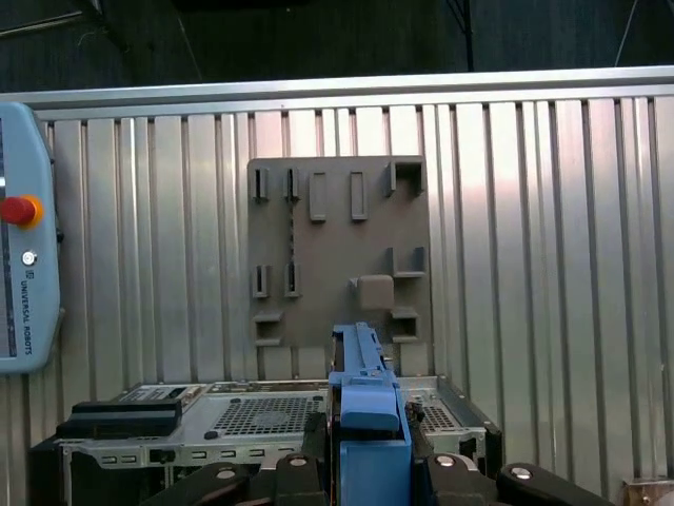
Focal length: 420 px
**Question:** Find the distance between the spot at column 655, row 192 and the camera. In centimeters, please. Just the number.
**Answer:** 49.1

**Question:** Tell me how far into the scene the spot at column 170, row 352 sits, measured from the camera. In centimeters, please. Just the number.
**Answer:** 48.2

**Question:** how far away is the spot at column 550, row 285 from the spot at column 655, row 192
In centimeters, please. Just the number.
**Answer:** 16.9

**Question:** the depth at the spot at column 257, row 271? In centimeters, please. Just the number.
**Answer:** 45.8

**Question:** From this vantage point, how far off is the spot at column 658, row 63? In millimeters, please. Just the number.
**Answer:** 1344

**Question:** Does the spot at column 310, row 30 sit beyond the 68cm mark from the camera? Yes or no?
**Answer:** yes

